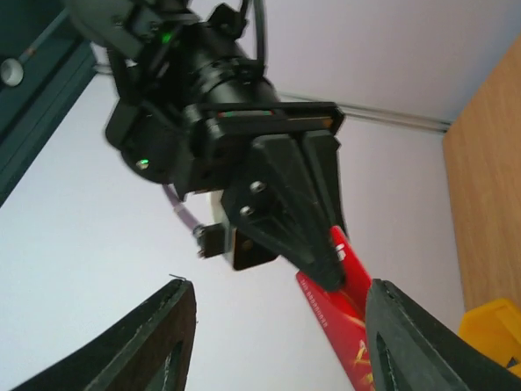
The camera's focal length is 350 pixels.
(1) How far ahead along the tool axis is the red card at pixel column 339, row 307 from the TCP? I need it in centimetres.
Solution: The red card at pixel column 339, row 307: 4.9 cm.
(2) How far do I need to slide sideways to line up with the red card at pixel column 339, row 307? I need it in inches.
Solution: About 1.1 in to the right, I think.
